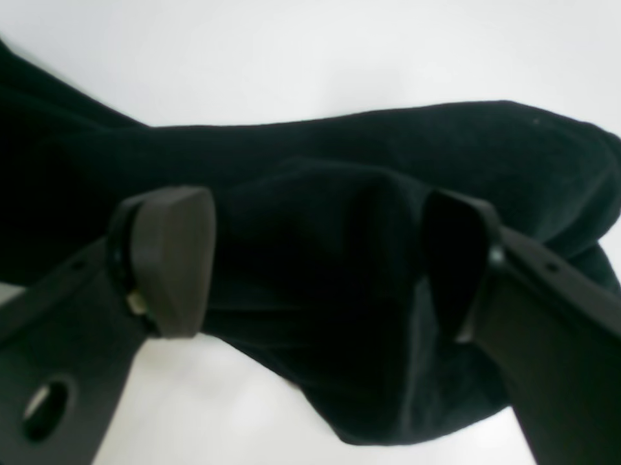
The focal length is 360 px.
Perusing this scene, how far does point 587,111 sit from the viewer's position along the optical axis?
241 mm

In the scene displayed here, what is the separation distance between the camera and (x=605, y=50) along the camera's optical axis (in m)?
0.245

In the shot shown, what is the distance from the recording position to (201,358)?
19.5cm

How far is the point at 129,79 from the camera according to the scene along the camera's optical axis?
7.62 inches

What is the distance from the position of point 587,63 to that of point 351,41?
17.0 centimetres

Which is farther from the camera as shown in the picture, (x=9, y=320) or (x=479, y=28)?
(x=479, y=28)

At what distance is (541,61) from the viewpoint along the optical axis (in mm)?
237

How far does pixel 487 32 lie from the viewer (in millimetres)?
231

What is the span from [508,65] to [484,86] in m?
0.025

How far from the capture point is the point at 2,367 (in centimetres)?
5.0

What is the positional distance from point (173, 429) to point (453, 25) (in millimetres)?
295

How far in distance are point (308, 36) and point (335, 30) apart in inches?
0.69

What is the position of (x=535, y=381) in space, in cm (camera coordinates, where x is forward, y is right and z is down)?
(6.6, 4.2, 2.8)

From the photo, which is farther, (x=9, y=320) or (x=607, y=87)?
(x=607, y=87)

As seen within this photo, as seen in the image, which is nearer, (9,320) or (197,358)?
(9,320)

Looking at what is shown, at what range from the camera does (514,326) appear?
70 millimetres

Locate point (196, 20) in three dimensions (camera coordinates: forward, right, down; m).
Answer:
(0.201, -0.065, -0.121)

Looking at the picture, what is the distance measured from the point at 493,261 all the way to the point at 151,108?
189 millimetres

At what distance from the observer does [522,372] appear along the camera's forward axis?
6.9cm

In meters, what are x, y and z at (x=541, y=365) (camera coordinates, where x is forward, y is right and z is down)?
(0.064, 0.042, 0.025)

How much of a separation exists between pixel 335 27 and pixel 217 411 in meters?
0.233
